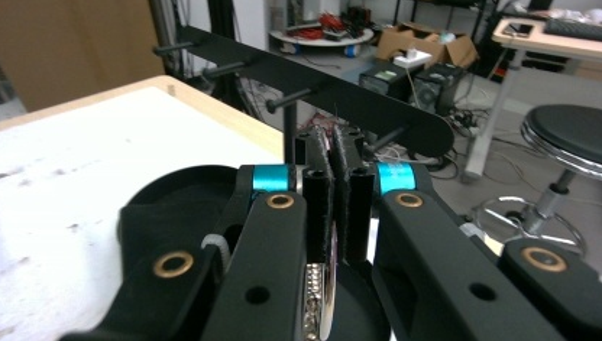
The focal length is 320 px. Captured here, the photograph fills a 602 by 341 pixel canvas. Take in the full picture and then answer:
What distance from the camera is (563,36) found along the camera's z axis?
1.041 metres

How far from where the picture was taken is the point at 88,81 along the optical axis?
1.672m

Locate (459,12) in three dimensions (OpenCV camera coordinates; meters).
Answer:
(1.413, -1.414, 2.782)

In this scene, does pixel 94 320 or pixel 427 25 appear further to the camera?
pixel 427 25

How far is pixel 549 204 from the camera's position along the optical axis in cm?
93.5

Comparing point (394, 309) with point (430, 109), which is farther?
point (430, 109)

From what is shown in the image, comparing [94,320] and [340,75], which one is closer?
[94,320]

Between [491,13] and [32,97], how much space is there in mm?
3136

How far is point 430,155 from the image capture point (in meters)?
0.171

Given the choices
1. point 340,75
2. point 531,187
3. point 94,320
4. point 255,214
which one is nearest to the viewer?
point 255,214

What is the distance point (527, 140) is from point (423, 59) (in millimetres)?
978

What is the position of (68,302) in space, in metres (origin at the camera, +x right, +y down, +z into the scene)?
(-0.205, 0.117, 0.276)

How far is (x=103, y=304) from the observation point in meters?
0.275

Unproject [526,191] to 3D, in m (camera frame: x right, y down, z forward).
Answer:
(1.028, 0.096, 1.425)

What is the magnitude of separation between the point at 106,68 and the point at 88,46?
128 millimetres

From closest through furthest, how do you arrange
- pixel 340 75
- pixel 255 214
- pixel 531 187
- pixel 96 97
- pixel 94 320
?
1. pixel 255 214
2. pixel 94 320
3. pixel 96 97
4. pixel 531 187
5. pixel 340 75

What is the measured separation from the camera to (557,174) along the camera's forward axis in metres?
1.527

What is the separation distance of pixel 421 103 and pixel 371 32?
1789 millimetres

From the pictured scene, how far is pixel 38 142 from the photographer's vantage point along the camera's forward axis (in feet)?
1.562

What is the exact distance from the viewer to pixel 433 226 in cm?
6.5

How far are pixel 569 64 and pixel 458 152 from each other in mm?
653

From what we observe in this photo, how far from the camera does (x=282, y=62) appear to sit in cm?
21.7

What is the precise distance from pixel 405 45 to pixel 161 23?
1.689 meters
